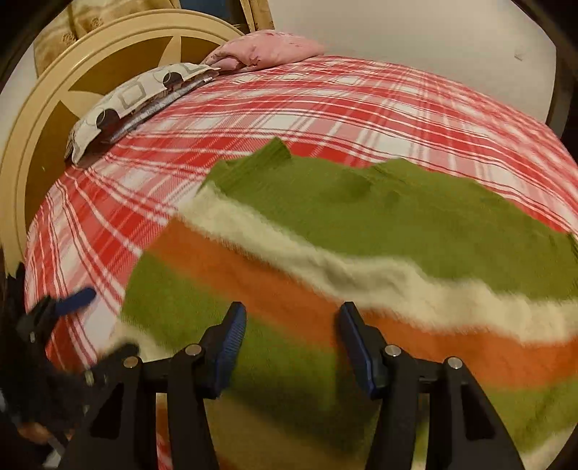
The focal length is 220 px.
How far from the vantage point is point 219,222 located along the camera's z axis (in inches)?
6.07

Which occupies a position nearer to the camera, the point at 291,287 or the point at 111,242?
the point at 291,287

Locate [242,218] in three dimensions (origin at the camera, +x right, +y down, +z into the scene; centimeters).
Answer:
(-3.4, -2.2, 15.5)

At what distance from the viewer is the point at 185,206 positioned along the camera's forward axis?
159 millimetres

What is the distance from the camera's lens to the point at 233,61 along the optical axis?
0.630 m

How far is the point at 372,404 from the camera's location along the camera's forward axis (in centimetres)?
8.4

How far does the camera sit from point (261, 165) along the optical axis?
0.190 m

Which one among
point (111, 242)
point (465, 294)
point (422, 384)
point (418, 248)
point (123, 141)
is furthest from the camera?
point (123, 141)

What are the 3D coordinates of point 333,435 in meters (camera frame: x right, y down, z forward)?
(0.021, 0.091, 0.079)

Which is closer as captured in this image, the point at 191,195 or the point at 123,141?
the point at 191,195

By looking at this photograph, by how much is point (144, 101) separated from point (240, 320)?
73.8 cm

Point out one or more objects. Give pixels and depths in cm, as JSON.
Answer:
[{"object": "sweater", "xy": [362, 253], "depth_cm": 13.4}]

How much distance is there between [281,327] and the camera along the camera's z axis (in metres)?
0.113

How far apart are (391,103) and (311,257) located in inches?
14.52

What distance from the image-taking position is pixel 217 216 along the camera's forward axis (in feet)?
0.520

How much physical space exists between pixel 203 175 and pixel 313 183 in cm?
13.5

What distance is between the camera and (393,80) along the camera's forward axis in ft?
1.407

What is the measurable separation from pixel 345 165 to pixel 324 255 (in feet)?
0.391
